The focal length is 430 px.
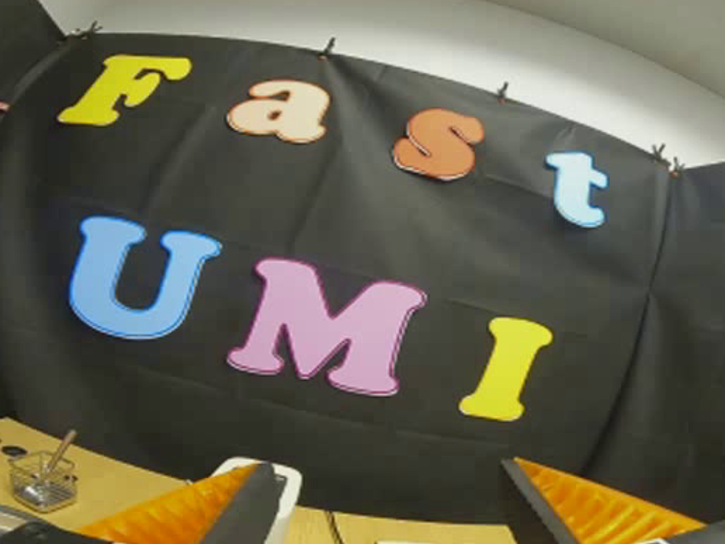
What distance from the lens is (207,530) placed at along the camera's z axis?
0.274ft

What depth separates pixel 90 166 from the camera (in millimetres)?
828

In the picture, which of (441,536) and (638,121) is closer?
(441,536)

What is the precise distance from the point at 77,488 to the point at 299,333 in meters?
0.603

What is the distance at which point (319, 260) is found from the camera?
0.880m

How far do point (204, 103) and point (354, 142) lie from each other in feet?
1.316

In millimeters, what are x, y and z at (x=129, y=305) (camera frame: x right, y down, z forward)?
(-509, 67, 822)

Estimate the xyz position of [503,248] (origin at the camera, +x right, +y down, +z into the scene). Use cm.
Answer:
(31.7, -6.7, 92.8)

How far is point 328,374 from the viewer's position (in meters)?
0.842

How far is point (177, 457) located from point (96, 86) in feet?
3.462

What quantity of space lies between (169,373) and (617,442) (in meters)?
1.098

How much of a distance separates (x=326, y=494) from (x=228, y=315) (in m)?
0.483

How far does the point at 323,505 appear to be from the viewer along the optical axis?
0.794 metres

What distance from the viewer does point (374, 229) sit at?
0.898 meters

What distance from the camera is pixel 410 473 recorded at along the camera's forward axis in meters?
0.831

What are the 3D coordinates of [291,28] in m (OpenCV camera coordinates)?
(-0.217, -0.819, 1.017)

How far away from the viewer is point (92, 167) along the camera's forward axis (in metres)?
0.829

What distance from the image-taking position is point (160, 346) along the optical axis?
0.816 metres

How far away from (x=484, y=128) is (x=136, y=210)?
0.857 meters

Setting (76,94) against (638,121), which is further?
(638,121)
